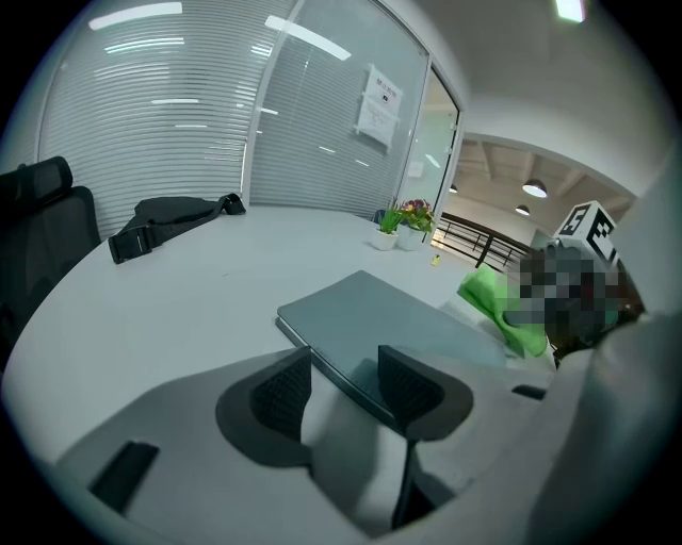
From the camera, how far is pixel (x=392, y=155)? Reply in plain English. The camera is separated from pixel (x=392, y=155) by 99.7 centimetres.
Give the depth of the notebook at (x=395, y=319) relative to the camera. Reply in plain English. Judging by eye, the notebook at (x=395, y=319) is 15.4 centimetres from the camera.
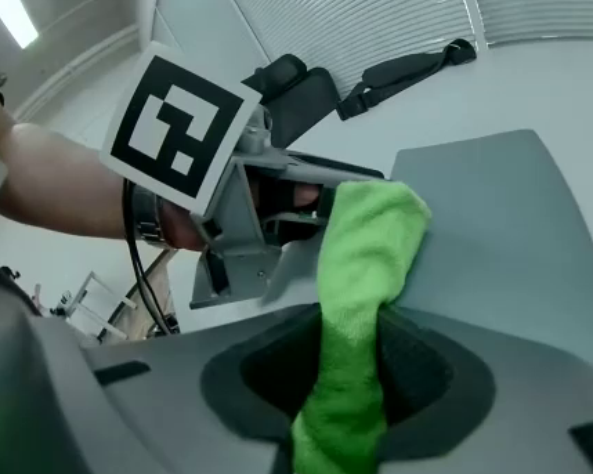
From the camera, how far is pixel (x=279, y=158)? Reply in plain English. The camera is separated from pixel (x=279, y=158) by 12.0 centimetres.
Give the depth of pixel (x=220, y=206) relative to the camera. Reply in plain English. Judging by eye, pixel (x=220, y=206) is 10.2 centimetres from the camera.
